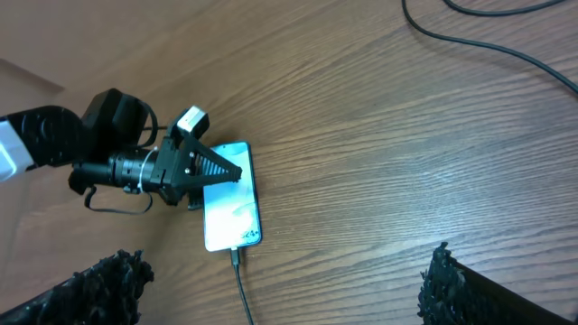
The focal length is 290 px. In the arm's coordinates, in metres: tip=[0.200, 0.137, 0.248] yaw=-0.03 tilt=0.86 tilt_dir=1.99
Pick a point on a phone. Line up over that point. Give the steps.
Phone: pixel (231, 208)
Spot straight below the gripper: (396, 263)
Offset right in the picture ≈ -0.212 m
Offset up in the picture ≈ 0.072 m
Picture right, in the arm's axes = (cos(yaw), sin(yaw)) = (cos(-0.03), sin(-0.03)) = (1.000, -0.030)
Picture up, in the arm's axes = (-sin(yaw), cos(yaw)) = (0.030, 1.000)
Move = offset right × picture right + offset up × picture up = -0.212 × (1.000, -0.030) + 0.072 × (0.030, 1.000) = (-0.210, 0.078) m
Goal = tip + move = (0.200, 0.137) + (-0.210, 0.078) = (-0.010, 0.215) m
Length of the move = √((-0.210)² + 0.078²) = 0.224 m
Lined up to begin with (within 0.02 m)? 0.224 ≥ 0.02, so no
